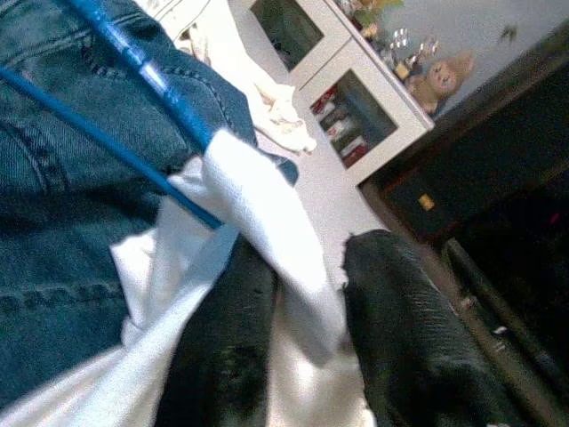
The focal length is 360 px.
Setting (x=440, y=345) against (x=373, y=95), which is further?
(x=373, y=95)

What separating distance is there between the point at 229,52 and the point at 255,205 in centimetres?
52.1

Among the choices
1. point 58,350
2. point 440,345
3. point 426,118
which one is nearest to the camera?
point 440,345

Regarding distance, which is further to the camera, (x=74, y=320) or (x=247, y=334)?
(x=74, y=320)

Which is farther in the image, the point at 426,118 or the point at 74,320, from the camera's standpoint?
the point at 426,118

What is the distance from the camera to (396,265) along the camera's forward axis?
74 millimetres

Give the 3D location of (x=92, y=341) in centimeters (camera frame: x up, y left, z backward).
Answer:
(-6.1, 8.8, -16.5)

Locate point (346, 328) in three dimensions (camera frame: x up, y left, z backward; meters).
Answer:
(-0.026, -0.014, -0.079)

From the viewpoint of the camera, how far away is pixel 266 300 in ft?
0.22

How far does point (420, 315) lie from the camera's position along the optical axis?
63mm

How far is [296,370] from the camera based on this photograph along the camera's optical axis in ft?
0.28

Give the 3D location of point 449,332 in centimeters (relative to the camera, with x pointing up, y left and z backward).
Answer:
(-2.1, -2.8, -6.0)

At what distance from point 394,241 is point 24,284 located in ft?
0.52

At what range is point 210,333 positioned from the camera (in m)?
0.06

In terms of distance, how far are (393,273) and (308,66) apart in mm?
1220

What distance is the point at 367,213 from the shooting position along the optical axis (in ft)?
2.28

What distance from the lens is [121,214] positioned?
18.7 centimetres

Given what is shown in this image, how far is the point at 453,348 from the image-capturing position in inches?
2.26

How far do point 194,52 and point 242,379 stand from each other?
0.48m

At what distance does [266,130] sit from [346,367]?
19.36 inches

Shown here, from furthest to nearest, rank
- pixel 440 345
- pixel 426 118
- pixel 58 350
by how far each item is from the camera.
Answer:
pixel 426 118 > pixel 58 350 > pixel 440 345

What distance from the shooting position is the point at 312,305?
7.7 cm

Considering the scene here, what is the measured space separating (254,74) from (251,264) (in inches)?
21.74
